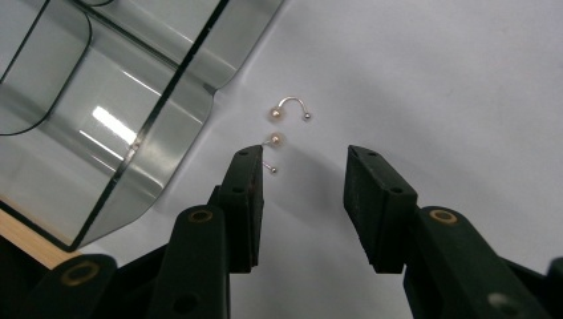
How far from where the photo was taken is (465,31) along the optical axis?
11.6cm

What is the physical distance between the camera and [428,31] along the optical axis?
117 mm

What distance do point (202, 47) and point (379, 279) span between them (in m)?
0.113

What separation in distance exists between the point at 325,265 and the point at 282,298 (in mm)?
24

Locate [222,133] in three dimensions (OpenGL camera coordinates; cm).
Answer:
(-2.4, 1.1, -12.2)

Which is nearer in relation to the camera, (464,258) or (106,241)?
(464,258)

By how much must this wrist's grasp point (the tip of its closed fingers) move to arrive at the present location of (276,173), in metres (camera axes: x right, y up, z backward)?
(-0.010, 0.003, -0.010)

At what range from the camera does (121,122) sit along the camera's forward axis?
0.123 meters

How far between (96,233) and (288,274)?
0.075 m

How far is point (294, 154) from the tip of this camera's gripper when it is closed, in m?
0.014

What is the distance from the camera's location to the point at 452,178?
0.390ft

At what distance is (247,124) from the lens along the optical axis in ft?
0.399

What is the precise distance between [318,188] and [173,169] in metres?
0.062

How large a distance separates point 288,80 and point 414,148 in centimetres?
5.9

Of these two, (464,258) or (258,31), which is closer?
(464,258)

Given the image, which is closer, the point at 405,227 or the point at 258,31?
the point at 405,227

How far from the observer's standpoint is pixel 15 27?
0.403ft

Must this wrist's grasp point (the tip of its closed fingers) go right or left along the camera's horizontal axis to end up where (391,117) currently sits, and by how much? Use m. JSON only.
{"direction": "right", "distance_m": 0.037}

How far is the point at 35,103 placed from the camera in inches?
4.88

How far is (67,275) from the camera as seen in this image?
0.174ft

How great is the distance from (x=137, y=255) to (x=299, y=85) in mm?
102

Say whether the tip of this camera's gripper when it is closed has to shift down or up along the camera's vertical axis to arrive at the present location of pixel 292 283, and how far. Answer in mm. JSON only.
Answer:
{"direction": "down", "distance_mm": 45}

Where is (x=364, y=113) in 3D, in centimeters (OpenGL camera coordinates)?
(3.5, 1.9, -11.9)

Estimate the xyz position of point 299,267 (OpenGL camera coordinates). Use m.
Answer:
(0.008, -0.046, -0.124)

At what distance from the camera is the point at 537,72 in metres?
0.115
